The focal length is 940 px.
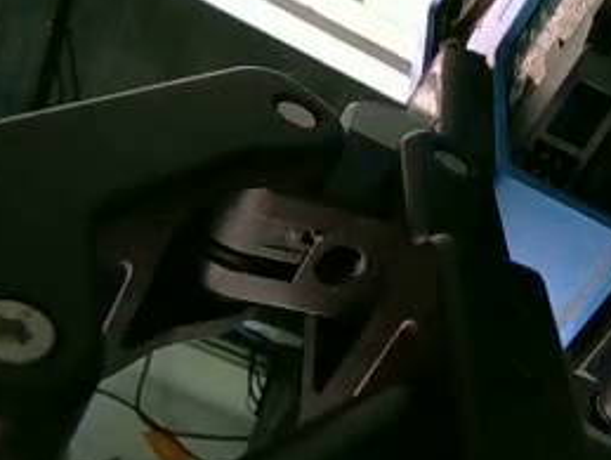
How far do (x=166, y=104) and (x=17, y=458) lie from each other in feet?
0.147

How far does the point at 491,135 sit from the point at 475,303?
0.045 meters

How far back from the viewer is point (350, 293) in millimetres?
115

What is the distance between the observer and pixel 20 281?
8.1 centimetres

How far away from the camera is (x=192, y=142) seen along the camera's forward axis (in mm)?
103

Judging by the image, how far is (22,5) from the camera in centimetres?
139.4

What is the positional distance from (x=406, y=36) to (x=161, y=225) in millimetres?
373

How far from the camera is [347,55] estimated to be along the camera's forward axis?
464 millimetres

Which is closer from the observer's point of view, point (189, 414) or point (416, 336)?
point (416, 336)

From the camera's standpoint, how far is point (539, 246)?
132 millimetres

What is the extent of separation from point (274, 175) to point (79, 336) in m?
0.036

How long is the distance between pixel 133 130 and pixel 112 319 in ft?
0.064

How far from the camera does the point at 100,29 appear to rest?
54.38 inches

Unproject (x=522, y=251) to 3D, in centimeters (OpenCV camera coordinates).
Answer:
(3.2, 0.3, 13.4)

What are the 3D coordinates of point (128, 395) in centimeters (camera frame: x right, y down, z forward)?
(-27.3, 26.1, 155.1)

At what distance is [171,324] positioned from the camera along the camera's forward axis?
10.9 cm

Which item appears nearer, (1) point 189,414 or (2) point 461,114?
(2) point 461,114

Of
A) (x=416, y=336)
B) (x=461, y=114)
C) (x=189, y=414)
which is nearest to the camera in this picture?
(x=416, y=336)

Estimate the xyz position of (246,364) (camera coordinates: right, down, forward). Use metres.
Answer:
(-0.086, 0.205, 1.470)

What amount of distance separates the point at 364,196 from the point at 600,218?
0.037 metres

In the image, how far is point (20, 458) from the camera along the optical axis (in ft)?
0.245

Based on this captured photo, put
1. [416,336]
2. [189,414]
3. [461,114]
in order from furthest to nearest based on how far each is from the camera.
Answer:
[189,414]
[461,114]
[416,336]

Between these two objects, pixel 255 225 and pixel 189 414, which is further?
pixel 189 414
